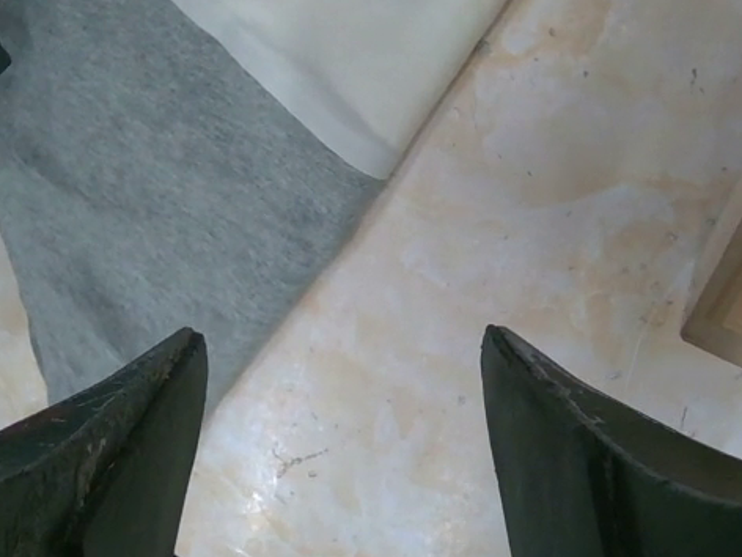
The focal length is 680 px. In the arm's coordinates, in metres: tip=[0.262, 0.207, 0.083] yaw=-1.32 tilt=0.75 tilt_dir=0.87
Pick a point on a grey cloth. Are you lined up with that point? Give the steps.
Grey cloth: pixel (178, 206)
Going straight down, the gripper lands at: (457, 259)
Gap right in the picture ~ -0.112 m
Gap up in the picture ~ 0.004 m
Picture right, in the arm's axes = (cos(yaw), sin(yaw)) = (cos(-1.32), sin(-1.32)) = (0.248, -0.969)
Picture up, in the arm's axes = (-sin(yaw), cos(yaw)) = (0.969, 0.248)
Move = gap right * picture right + gap up * picture up = -0.112 * (0.248, -0.969) + 0.004 * (0.969, 0.248) = (-0.024, 0.110) m
Target = tip + move = (0.262, 0.207) + (-0.024, 0.110) = (0.238, 0.317) m
Distance to move = sqrt((-0.024)**2 + 0.110**2) = 0.113 m
Lined up (within 0.02 m)? 0.113 >= 0.02, so no
